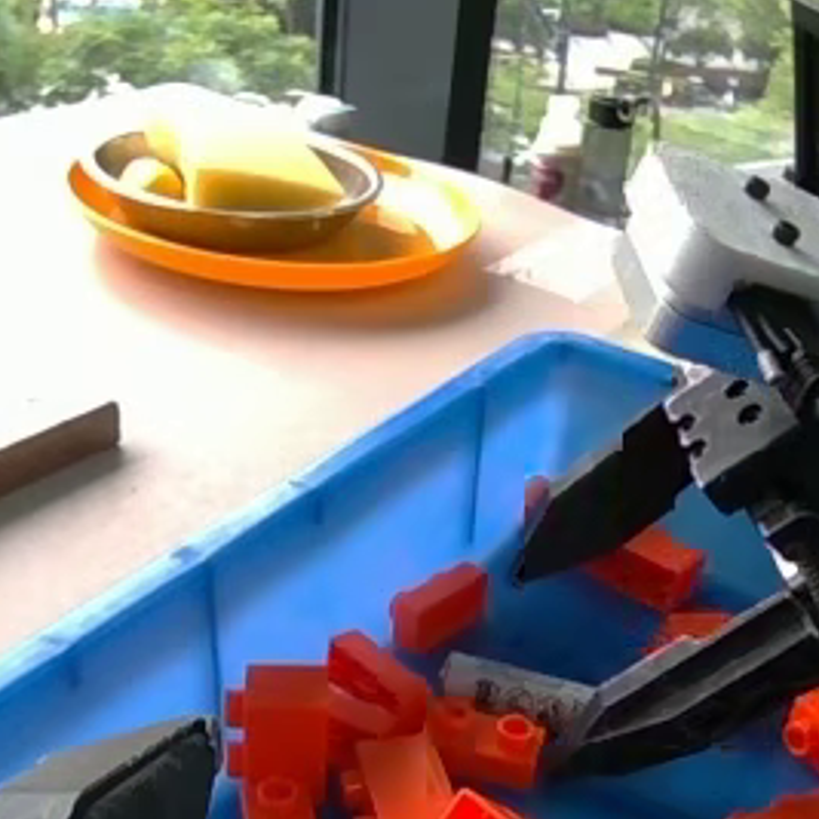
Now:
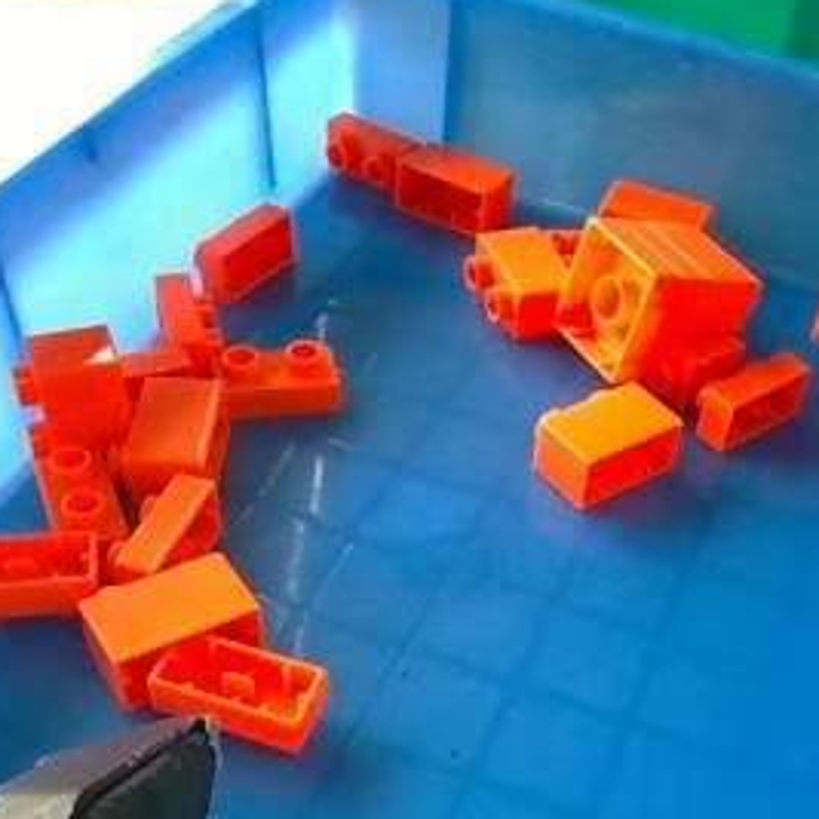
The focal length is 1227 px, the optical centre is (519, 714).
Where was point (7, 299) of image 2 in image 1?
[216, 652]
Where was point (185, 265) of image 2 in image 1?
[380, 618]
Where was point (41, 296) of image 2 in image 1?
[247, 646]
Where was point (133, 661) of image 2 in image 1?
out of view
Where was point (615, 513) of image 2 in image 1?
out of view
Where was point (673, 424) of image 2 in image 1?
out of view
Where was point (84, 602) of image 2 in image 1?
out of view
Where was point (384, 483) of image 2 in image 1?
out of view
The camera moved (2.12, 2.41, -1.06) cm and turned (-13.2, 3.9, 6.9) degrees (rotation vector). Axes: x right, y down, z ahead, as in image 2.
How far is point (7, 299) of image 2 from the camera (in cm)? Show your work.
In image 1: (216, 652)
Lens distortion: too large to triangulate
Estimated depth ~ 24.7 cm
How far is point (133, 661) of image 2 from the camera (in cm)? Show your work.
In image 1: out of view, so can't triangulate
Estimated depth ~ 21.9 cm
